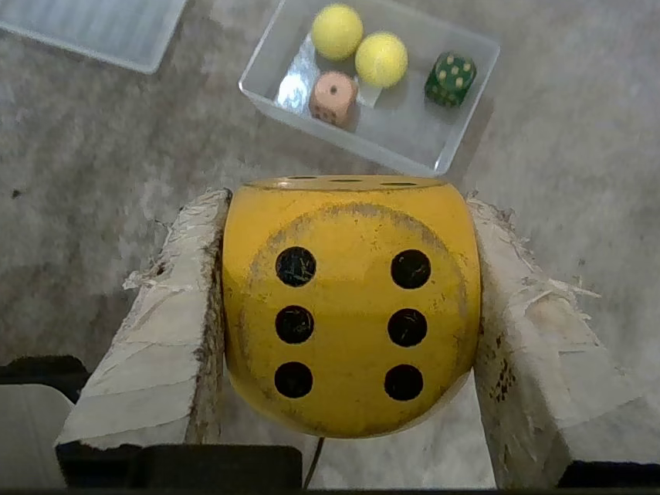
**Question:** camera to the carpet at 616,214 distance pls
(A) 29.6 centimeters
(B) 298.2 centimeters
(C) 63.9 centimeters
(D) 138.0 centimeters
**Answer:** C

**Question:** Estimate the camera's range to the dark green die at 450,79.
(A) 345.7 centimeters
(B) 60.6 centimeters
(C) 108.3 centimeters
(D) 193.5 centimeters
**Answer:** B

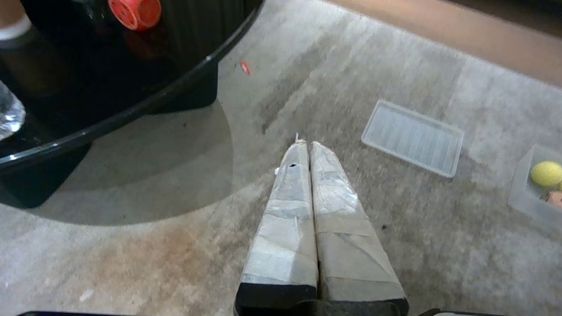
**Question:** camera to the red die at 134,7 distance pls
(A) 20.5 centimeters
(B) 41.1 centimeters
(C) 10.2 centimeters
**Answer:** B

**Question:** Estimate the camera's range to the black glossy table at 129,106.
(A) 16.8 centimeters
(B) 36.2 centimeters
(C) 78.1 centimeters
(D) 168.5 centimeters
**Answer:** B

